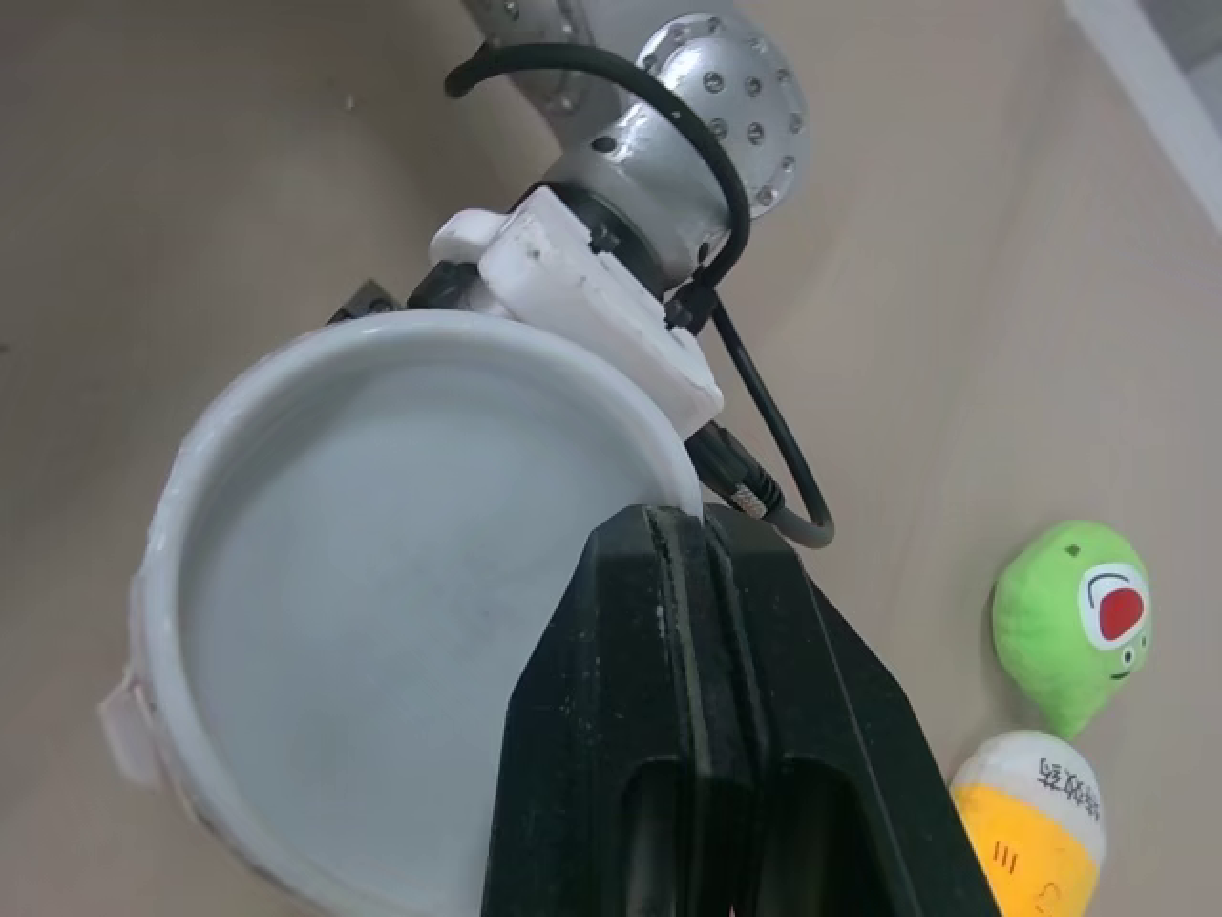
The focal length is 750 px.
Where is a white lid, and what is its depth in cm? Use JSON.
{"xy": [379, 511], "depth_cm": 10.0}
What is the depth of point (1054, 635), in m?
0.351
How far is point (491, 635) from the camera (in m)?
0.104
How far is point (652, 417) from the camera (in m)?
0.101
